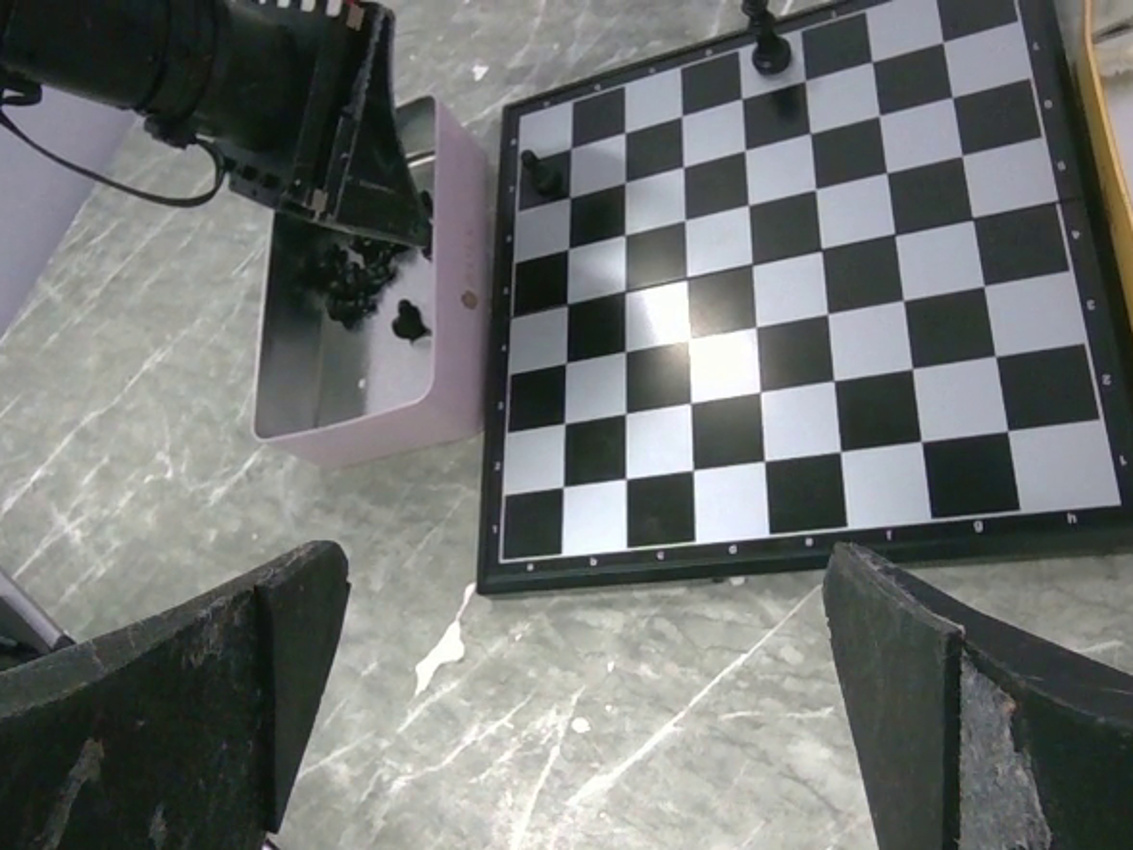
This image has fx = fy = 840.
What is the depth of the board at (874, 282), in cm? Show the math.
Actual size ≈ 28.0 cm
Edge pixels: (493, 309), (1107, 267)
Size in the image = √((1107 − 493)² + (309 − 267)²) = 615 px
Depth = focal length × actual size / size in the image = 840 × 28.0 / 615 = 38.2 cm
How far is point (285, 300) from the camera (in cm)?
48.0
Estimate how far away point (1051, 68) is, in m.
0.356
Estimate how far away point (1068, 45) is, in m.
0.369
